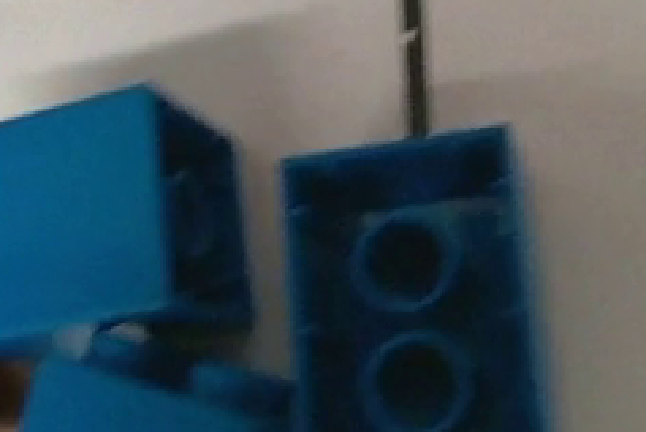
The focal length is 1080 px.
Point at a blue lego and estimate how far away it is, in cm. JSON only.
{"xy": [416, 321], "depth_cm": 14.1}
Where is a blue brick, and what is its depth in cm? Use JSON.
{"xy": [85, 213], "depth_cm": 14.7}
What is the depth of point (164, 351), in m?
0.148
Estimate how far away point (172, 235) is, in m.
0.153
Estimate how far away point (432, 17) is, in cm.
17.1
